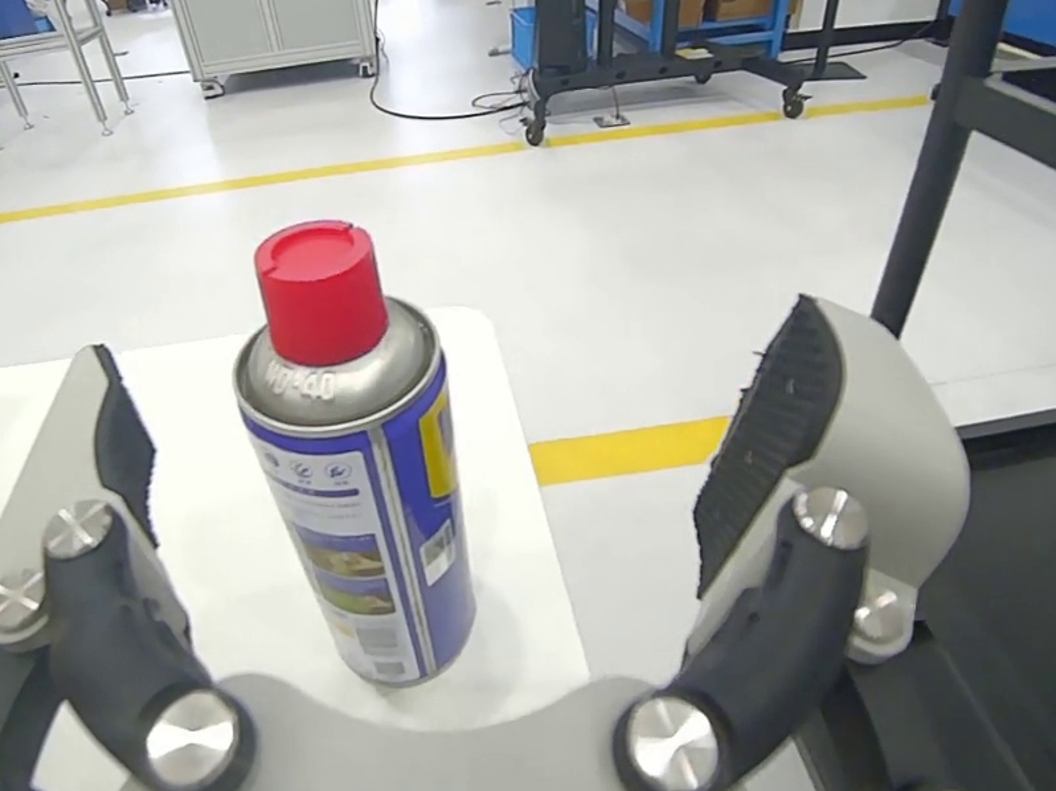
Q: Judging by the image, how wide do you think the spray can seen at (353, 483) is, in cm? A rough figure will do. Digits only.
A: 6
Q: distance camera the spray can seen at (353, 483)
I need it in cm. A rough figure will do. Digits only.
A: 18
